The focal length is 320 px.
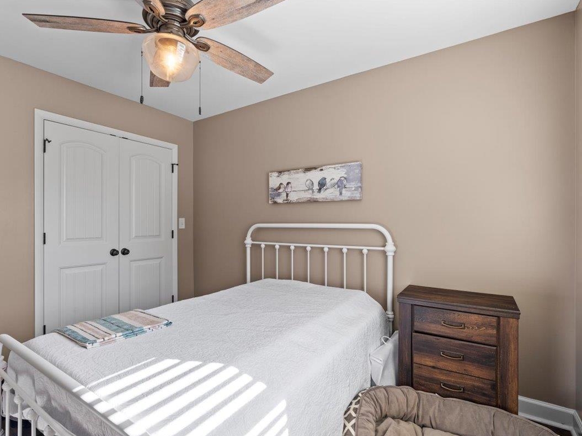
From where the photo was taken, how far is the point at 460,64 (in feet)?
7.07

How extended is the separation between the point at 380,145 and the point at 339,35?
2.67 ft

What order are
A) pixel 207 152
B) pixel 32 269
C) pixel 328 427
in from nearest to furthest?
pixel 328 427
pixel 32 269
pixel 207 152

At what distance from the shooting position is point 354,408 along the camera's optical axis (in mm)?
1499

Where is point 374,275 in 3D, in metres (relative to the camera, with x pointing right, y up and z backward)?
(0.62, -0.44, -2.45)

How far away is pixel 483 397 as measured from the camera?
1607mm

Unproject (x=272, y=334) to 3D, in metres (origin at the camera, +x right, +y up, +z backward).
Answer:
(-0.09, -0.54, -1.49)

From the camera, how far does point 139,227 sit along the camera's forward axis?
308 centimetres

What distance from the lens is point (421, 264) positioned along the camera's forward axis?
2.26 meters

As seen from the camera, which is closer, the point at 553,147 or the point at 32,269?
the point at 553,147

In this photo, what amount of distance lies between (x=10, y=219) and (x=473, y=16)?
10.7 feet

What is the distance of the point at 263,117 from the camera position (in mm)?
3049

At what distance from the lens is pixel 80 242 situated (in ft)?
8.57

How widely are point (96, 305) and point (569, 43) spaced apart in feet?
12.4

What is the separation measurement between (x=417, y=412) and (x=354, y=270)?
3.55ft

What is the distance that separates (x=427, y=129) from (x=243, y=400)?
203 centimetres

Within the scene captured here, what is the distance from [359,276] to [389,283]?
0.87 ft

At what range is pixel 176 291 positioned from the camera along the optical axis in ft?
11.2

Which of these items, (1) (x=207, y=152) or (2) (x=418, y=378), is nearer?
(2) (x=418, y=378)

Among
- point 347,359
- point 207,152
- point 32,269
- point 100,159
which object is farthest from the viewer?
point 207,152

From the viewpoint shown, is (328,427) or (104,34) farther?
(104,34)

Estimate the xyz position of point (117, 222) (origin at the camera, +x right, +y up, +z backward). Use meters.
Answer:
(-1.60, -0.04, -2.89)

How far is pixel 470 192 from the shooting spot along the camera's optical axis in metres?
2.10
